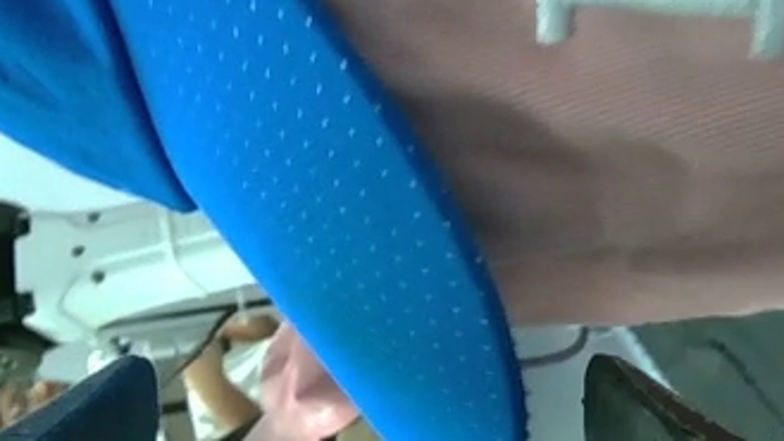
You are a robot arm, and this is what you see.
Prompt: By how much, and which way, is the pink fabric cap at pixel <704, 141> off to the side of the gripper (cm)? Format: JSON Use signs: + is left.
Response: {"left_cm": -4.3}

